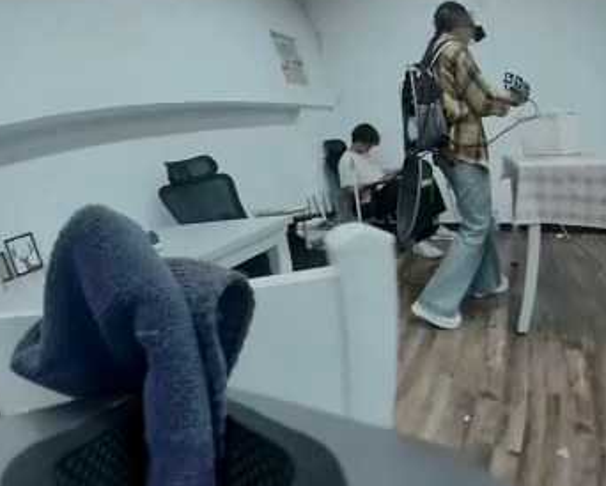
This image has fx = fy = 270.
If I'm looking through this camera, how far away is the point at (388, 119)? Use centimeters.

262.9 cm

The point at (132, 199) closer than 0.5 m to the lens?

nope

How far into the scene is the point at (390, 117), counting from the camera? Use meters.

2.614 m

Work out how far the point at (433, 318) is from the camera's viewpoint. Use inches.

55.9 in

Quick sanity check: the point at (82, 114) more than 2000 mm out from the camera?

nope

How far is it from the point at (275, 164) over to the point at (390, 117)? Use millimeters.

1281 mm

